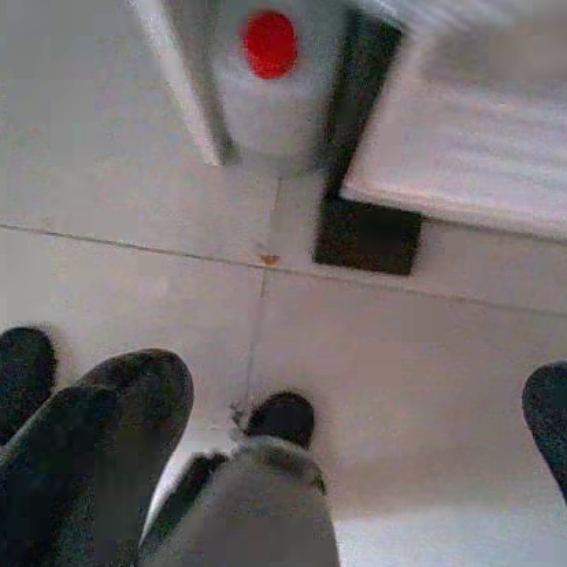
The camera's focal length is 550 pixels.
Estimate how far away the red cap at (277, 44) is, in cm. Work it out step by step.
Real size ≈ 4.0 cm
Endpoints: (241, 44), (297, 44)
Size in pixels = 297 - 241 = 56 px
Distance = focal length * real size / size in pixels = 550 * 4.0 / 56 = 39.3 cm
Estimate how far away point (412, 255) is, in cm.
60.7
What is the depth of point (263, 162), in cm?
60.5
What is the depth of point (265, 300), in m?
0.625
